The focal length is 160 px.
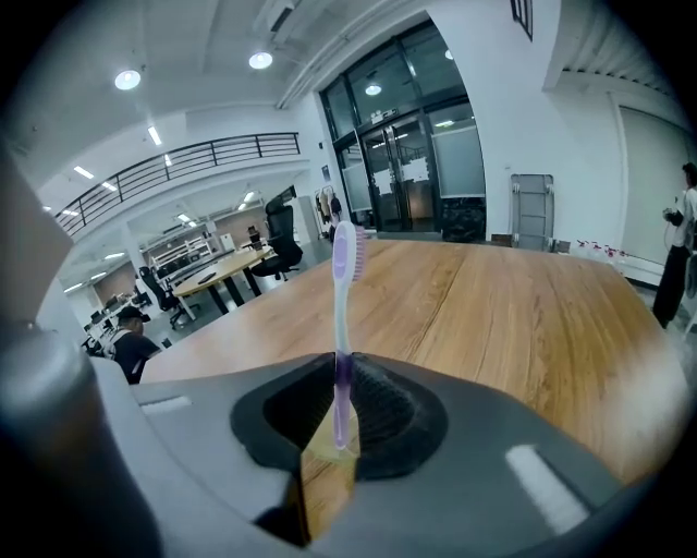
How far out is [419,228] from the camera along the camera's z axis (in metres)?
3.173

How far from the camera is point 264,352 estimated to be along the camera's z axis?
0.258m

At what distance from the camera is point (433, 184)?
2.567 meters

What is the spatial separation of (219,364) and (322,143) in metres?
4.769

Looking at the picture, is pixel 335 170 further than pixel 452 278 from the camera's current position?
Yes

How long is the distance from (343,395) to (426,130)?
142.37 inches

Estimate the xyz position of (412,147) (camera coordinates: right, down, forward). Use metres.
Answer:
(1.250, -2.358, 2.508)

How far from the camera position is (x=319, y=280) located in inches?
19.42

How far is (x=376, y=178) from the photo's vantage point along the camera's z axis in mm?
3357

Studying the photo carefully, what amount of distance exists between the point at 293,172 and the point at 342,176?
4.637ft

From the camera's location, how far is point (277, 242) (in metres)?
1.640

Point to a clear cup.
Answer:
[323, 456]

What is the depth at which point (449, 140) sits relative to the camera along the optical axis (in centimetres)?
201.4

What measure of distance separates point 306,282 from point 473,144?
3214 millimetres

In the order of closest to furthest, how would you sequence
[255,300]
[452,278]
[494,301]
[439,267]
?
[494,301], [452,278], [439,267], [255,300]

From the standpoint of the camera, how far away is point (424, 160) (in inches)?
97.58

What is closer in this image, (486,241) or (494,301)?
(494,301)

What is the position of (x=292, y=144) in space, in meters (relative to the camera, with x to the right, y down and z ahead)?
(-1.537, -3.716, 3.887)
